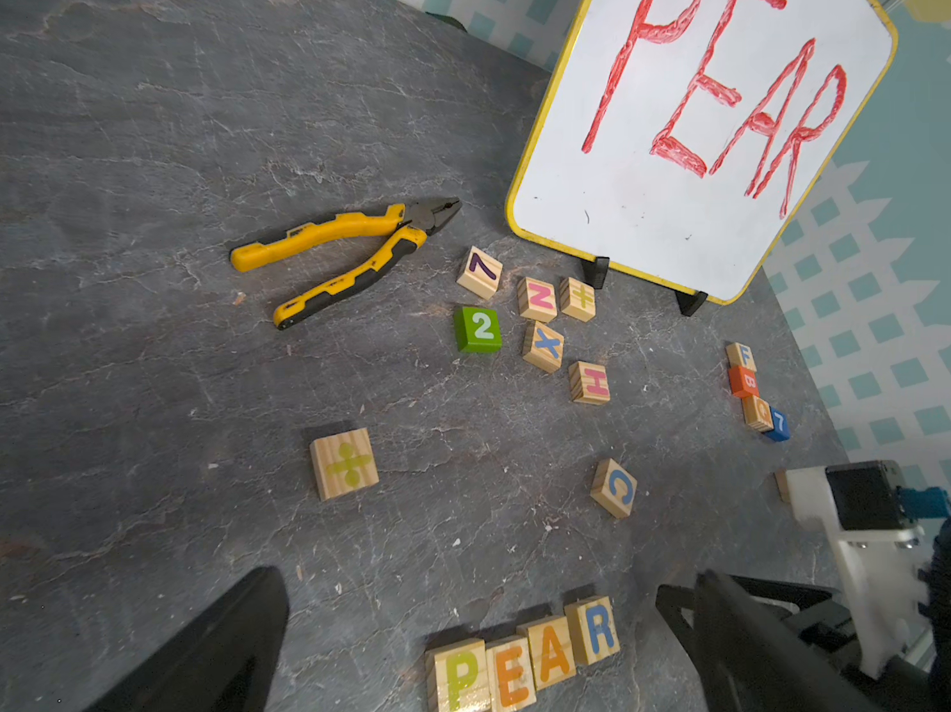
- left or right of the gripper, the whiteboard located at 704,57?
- right
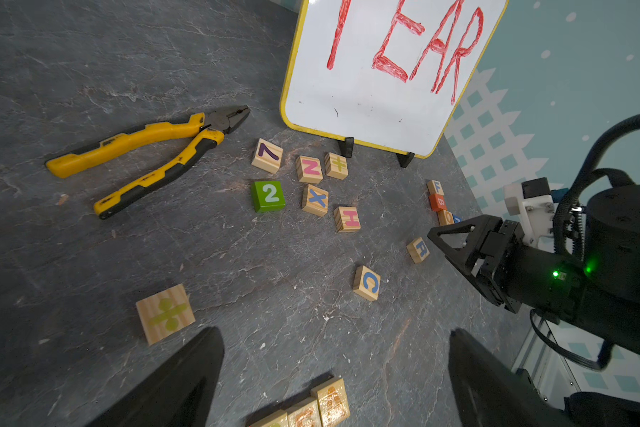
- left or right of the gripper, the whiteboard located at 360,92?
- right
